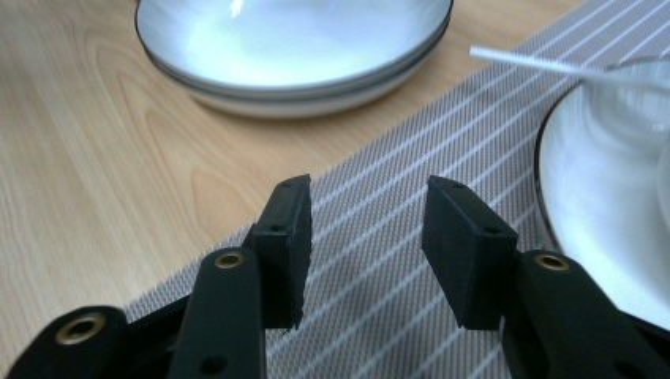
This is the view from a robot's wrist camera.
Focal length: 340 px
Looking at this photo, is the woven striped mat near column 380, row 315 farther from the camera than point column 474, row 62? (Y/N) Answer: N
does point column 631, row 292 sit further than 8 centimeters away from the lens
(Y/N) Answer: Y
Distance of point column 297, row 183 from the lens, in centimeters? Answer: It's roughly 9.6 centimeters from the lens.
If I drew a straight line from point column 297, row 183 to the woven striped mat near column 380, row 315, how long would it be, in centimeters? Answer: I'd say 6.5 centimeters.
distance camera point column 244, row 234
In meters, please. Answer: Roughly 0.151 meters.
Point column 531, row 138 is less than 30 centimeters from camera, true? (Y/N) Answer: Y
